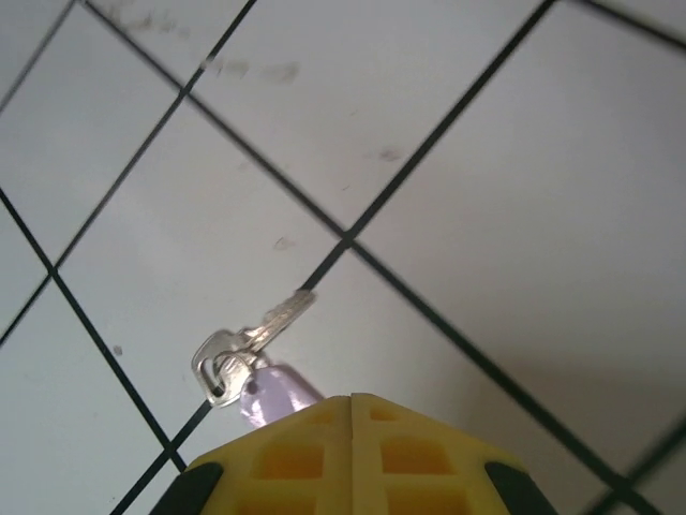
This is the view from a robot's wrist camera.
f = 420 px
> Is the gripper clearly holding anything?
No, nothing can be seen held between its yellow fingers, though their tips hide part of the view.
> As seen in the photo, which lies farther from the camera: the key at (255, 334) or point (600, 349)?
the key at (255, 334)
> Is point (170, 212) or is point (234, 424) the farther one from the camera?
point (170, 212)
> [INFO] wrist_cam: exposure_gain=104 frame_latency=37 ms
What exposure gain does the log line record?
The log line records an exposure gain of 104.
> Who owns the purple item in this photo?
I can't tell who owns it from the photo.
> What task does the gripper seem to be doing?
It seems to be reaching for the keys on the tiled surface, perhaps to pick them up.
